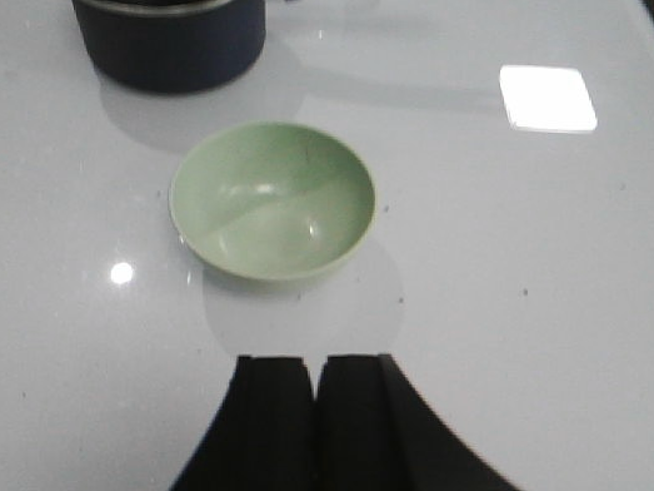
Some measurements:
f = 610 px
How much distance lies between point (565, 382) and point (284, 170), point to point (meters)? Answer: 0.241 meters
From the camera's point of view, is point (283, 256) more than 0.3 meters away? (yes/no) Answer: yes
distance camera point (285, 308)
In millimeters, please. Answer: 419 millimeters
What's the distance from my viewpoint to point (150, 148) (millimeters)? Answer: 491 millimeters
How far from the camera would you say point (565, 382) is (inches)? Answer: 16.0 inches
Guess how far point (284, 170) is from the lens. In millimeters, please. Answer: 462 millimeters
